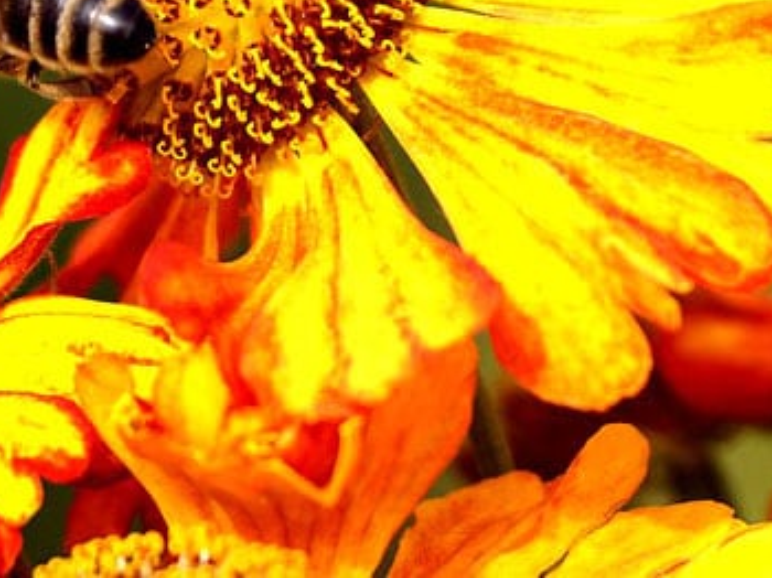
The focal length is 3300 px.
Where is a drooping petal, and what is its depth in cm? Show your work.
Position in the image: (572, 221)
Endpoints: (378, 76), (678, 309)
Apparent size = √((678 − 378)² + (309 − 76)²) = 380 px
True size ≈ 1.6 cm
Distance = focal length × true size ÷ apparent size = 3300 × 1.6 ÷ 380 = 13.9 cm
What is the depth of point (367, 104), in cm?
15.5
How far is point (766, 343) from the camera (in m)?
0.183
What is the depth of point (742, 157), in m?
0.141
